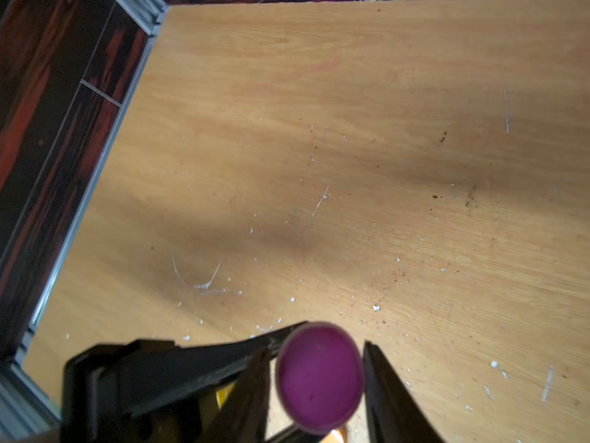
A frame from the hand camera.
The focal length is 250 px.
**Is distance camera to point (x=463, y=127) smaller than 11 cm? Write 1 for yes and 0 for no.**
0

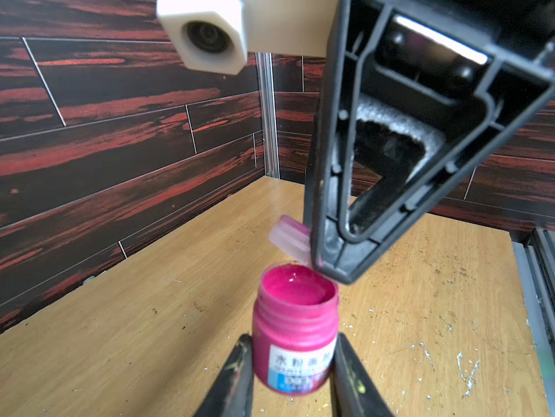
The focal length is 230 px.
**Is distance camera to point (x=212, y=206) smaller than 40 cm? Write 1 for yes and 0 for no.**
0

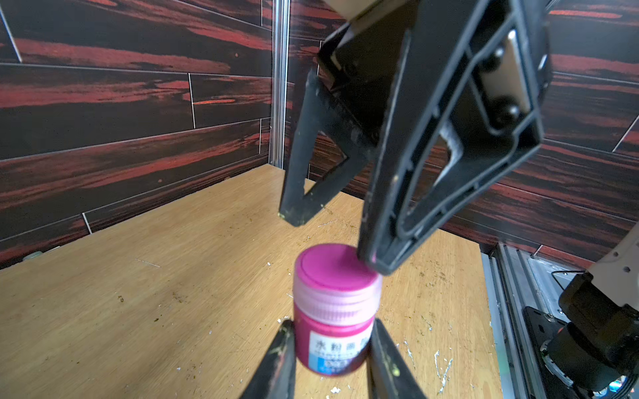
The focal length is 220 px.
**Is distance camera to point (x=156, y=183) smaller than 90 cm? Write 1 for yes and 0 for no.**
1

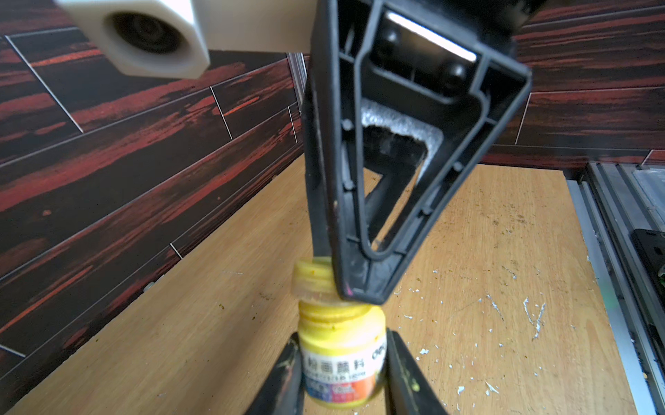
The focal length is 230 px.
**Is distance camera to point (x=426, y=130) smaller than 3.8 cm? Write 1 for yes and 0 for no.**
0

